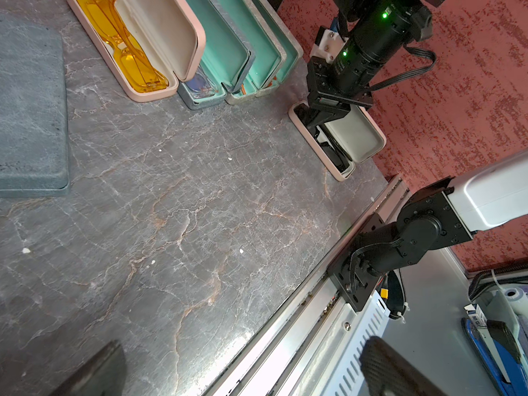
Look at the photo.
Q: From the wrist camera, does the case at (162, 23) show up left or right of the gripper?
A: left
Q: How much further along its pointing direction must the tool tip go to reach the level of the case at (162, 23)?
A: 31.7 centimeters
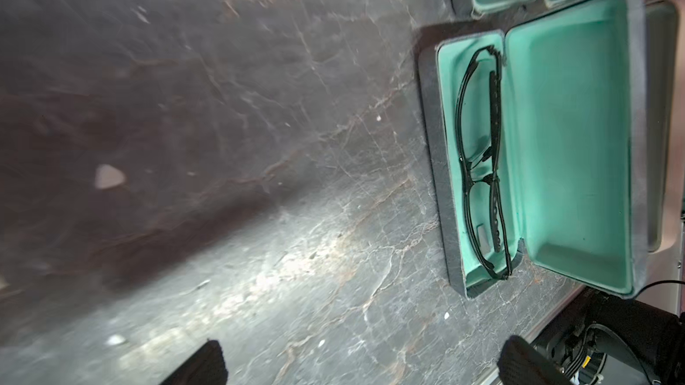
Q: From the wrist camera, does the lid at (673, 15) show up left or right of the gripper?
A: right
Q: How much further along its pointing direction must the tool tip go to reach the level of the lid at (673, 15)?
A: 13.9 centimeters
